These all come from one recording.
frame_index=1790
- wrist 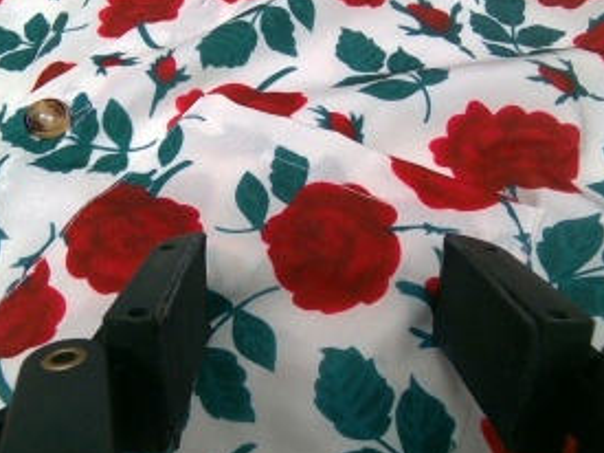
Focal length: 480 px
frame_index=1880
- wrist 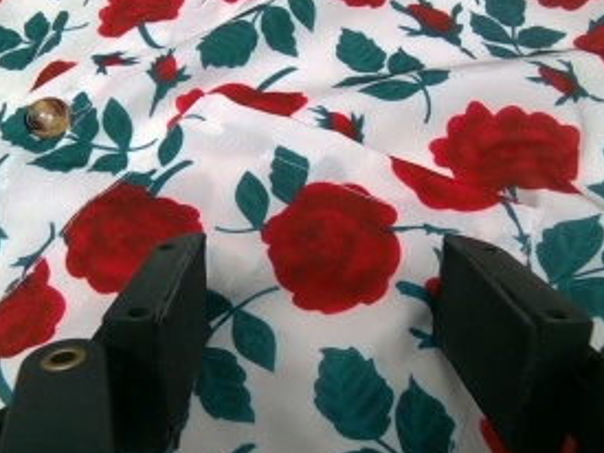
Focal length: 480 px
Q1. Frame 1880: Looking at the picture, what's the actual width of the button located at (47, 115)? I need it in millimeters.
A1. Roughly 12 mm.

